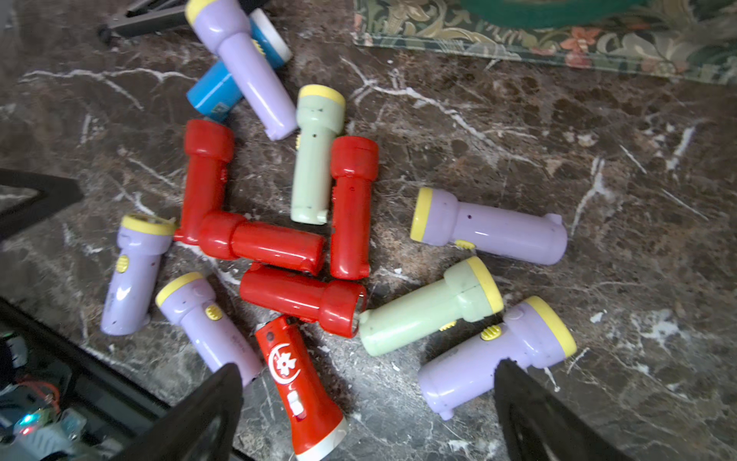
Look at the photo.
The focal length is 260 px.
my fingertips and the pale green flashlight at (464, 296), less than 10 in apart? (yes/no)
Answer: yes
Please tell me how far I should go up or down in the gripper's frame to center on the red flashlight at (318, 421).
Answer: 5.9 in down
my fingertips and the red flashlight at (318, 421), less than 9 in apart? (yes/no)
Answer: yes
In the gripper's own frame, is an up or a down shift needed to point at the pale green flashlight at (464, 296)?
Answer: down
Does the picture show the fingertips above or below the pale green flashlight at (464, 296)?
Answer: below
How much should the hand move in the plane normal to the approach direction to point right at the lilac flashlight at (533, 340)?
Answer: 4.9 in right, 2.7 in down
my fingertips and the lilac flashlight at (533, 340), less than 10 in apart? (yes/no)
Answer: yes
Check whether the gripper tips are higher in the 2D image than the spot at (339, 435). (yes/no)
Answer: yes
